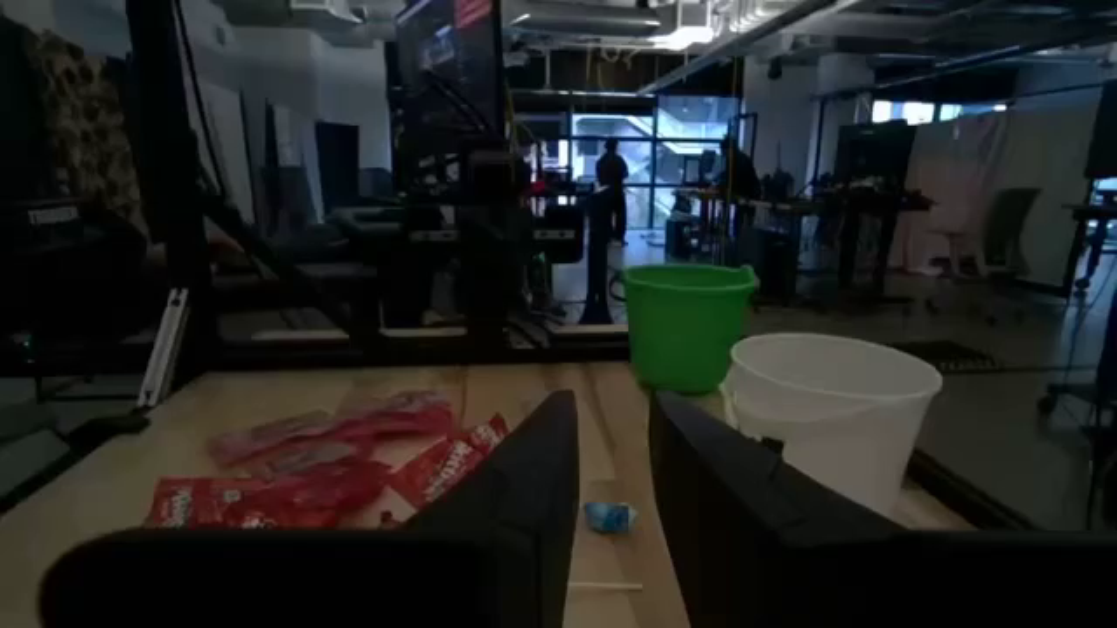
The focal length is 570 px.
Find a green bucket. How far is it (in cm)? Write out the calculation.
Pixel: (688, 299)
Edge pixels: (629, 329), (742, 329)
Apparent size = 742 - 629 = 113 px
Actual size ≈ 12.8 cm
Distance from the camera = focal length * actual size / apparent size = 570 * 12.8 / 113 = 64.6 cm
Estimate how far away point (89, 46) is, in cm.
302.0
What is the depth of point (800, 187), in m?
5.175
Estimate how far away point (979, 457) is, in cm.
221.4
